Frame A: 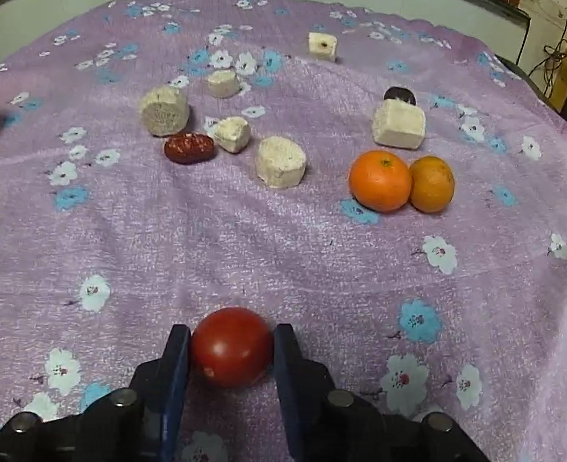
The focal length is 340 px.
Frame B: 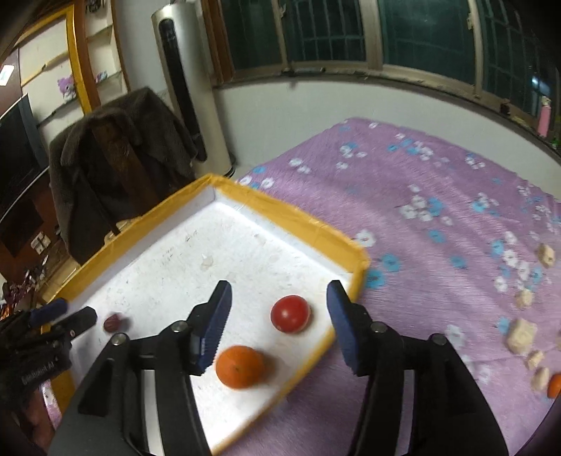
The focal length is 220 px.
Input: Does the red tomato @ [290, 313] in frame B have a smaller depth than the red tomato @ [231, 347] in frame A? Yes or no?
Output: no
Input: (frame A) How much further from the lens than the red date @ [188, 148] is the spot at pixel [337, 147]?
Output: 3.1 centimeters
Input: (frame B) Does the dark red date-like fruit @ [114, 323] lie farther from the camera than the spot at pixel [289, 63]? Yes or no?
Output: no
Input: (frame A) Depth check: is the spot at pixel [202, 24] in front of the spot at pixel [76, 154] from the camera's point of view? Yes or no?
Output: no
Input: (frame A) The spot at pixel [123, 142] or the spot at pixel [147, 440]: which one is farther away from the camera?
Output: the spot at pixel [123, 142]
